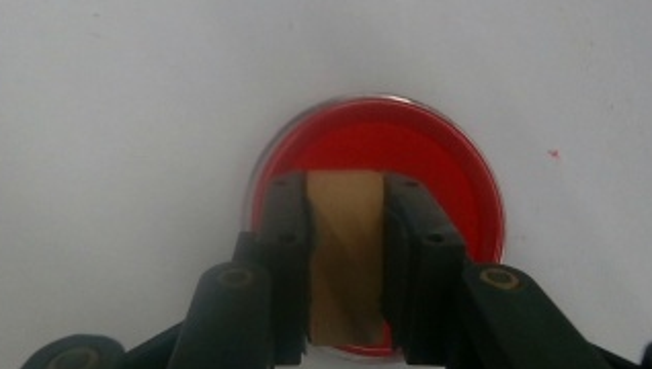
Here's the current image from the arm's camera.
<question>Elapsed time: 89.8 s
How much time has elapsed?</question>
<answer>The elapsed time is 89.8 s.</answer>
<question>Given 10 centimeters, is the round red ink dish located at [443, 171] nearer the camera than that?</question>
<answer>no</answer>
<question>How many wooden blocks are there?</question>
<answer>There is one wooden block.</answer>
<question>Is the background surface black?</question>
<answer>No, the surface is a pale grey or white.</answer>
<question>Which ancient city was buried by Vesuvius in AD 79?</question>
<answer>Pompeii</answer>
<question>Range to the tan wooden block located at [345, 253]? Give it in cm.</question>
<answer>9.6 centimeters</answer>
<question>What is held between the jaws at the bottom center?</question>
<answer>It is a tan, rectangular block that looks like wood.</answer>
